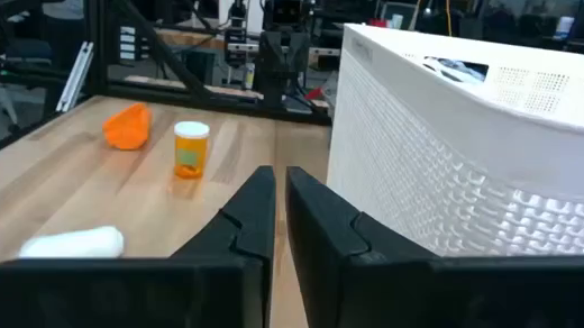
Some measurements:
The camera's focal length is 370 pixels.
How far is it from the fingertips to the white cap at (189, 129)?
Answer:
0.372 m
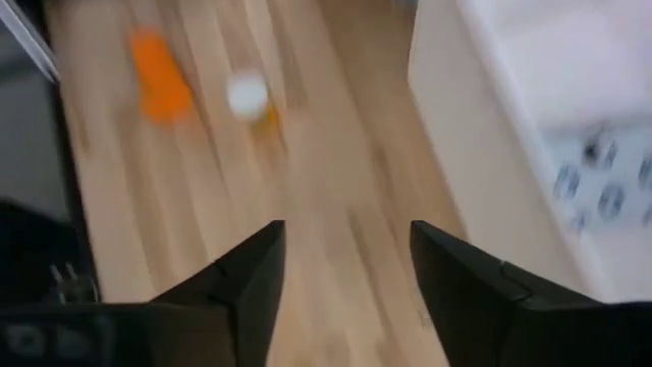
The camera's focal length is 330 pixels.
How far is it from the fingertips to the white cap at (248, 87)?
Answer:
0.296 m
